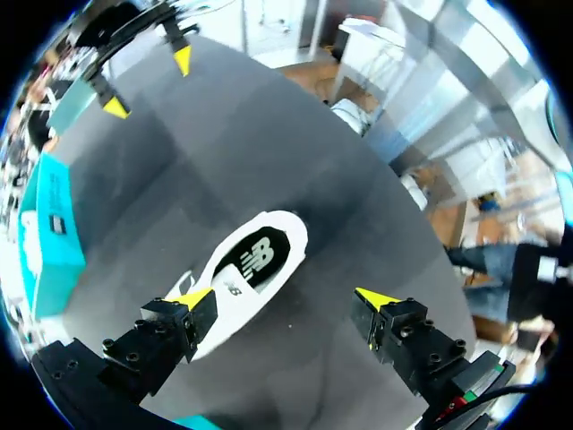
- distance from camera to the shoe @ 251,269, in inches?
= 8.9
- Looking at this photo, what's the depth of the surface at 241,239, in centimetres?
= 20.3
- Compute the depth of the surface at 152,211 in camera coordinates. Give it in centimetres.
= 27.8
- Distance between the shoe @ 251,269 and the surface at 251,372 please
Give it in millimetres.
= 199
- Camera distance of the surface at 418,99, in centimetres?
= 36.8
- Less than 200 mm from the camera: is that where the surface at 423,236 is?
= No.
